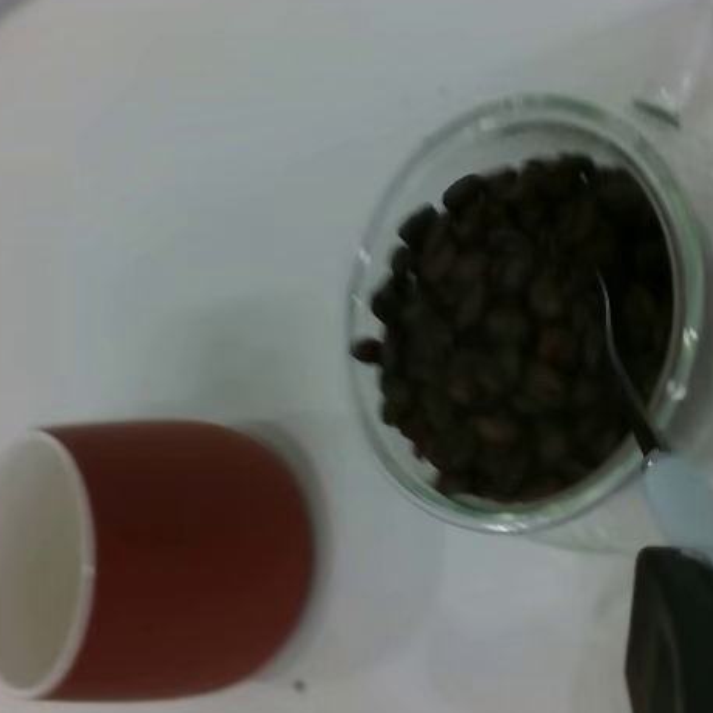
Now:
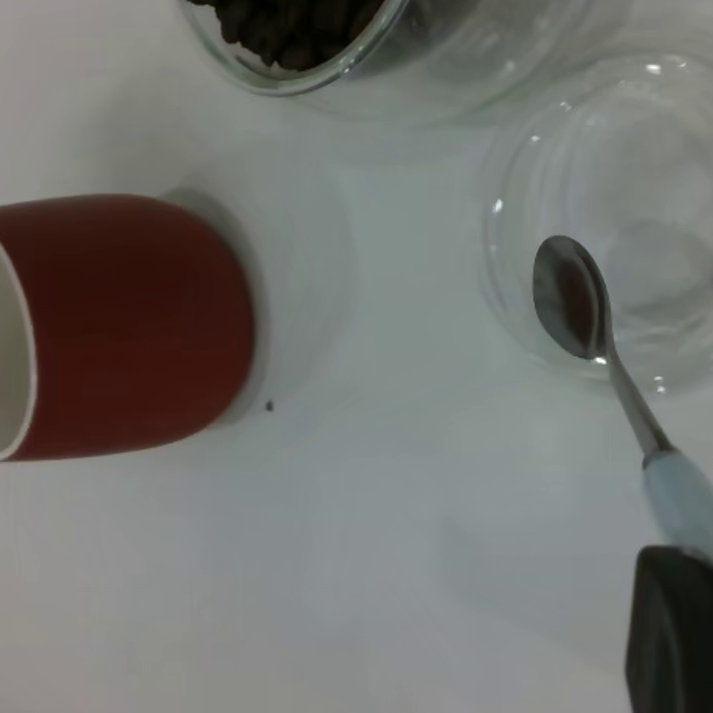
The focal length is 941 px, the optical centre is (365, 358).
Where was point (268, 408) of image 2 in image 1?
[298, 687]
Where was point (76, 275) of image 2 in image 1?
[145, 533]
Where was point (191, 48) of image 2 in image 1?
[324, 295]
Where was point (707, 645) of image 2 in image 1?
on the gripper
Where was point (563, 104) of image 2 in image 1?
hidden
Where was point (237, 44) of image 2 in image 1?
[395, 429]
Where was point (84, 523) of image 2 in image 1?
hidden
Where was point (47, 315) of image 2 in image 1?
[103, 577]
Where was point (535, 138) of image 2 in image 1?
hidden
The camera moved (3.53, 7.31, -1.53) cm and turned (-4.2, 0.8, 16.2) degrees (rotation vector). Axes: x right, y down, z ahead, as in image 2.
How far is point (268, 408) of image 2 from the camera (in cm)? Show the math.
Same point in image 1: (298, 687)
Lens distortion: small
With the camera's turn undone = (298, 687) rotated by (4.2, -0.8, -16.2) degrees = (369, 620)
Parallax in y = 620 − 408 = 212 px
Pixels from centre = 620 − 358 = 262 px
Depth = (focal length × move down − pixels from centre × move ahead) / parallax = (941 × 7.31 − 262 × (-1.53)) / 212 = (6878.71 − (-400.86)) / 212 = 7279.57 / 212 = 34.3 cm
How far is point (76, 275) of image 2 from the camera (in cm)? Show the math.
Same point in image 1: (145, 533)
Lens distortion: small
With the camera's turn undone = (145, 533) rotated by (4.2, -0.8, -16.2) degrees = (182, 519)
Parallax in y = 519 − 275 = 244 px
Pixels from centre = 519 − 358 = 161 px
Depth = (focal length × move down − pixels from centre × move ahead) / parallax = (941 × 7.31 − 161 × (-1.53)) / 244 = (6878.71 − (-246.33)) / 244 = 7125.04 / 244 = 29.2 cm
